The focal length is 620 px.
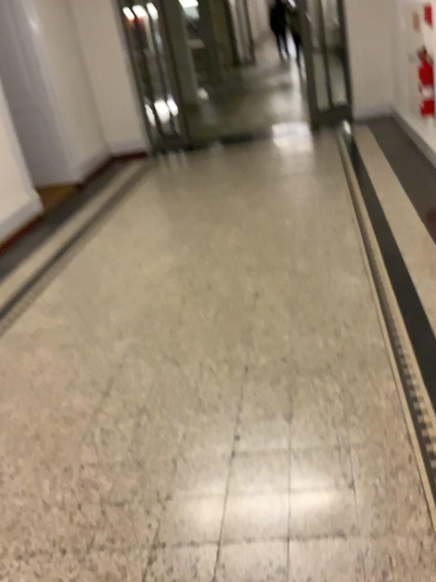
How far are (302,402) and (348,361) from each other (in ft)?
1.14

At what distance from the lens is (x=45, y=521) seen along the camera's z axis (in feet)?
6.59

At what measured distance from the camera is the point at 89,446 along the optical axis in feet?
7.62

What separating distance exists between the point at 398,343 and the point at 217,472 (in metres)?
1.00

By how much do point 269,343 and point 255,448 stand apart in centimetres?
77

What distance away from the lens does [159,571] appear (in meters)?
1.69

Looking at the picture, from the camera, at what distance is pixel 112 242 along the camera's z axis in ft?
14.5

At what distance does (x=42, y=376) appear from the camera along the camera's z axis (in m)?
2.98

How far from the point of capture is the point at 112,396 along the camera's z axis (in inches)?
104

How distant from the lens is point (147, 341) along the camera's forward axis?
3.07 metres

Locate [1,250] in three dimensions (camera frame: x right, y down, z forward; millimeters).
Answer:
(-1718, -319, 5038)

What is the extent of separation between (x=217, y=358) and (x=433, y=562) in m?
1.37

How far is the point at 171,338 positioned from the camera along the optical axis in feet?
10.0

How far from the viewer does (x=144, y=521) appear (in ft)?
6.18

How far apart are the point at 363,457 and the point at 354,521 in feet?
0.86

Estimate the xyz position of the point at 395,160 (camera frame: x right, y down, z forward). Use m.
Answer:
(1.40, -1.03, 4.93)

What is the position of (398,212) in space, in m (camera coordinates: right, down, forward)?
(1.15, -0.50, 3.96)

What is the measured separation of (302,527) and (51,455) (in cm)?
103
